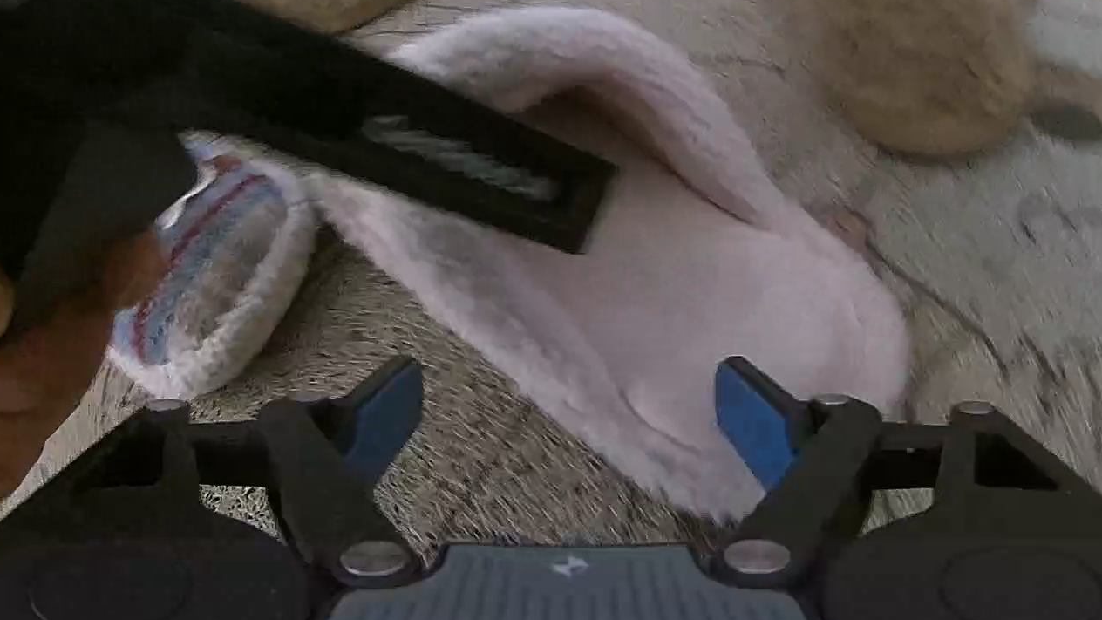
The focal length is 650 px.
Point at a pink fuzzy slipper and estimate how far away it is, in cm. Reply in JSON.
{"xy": [699, 266], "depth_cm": 20.0}
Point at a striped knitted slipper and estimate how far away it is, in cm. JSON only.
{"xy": [239, 242], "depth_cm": 24.1}
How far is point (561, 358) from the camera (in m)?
0.179
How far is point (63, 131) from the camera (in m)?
0.082
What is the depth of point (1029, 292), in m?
0.185
